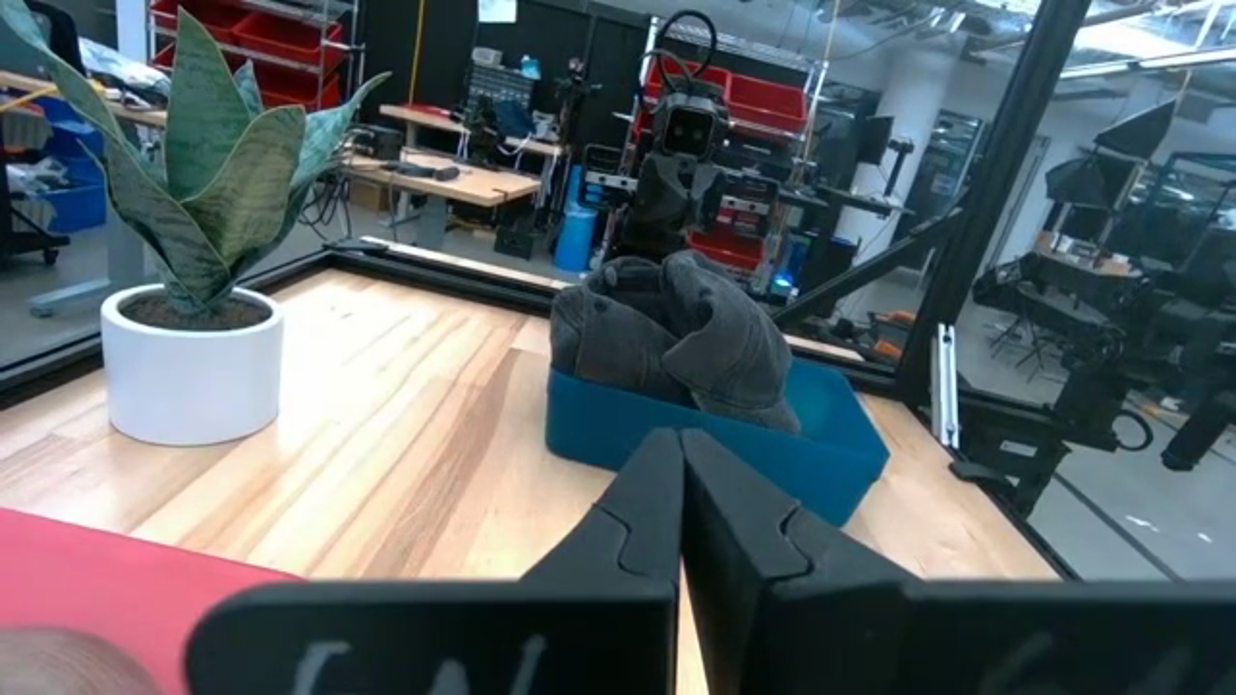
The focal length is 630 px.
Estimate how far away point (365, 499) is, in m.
0.38
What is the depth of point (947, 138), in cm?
455.1
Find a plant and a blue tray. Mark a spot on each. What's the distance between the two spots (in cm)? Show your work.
Plant: at (207, 205), depth ≈ 34.0 cm
Blue tray: at (825, 464), depth ≈ 44.7 cm
Difference across the image ≈ 40.6 cm
Depth difference = 44.7 - 34.0 = 10.7 cm
Straight-line distance = √(difference across the image² + depth difference²) = √(40.6² + 10.7²) = 42.0 cm
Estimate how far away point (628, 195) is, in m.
0.57
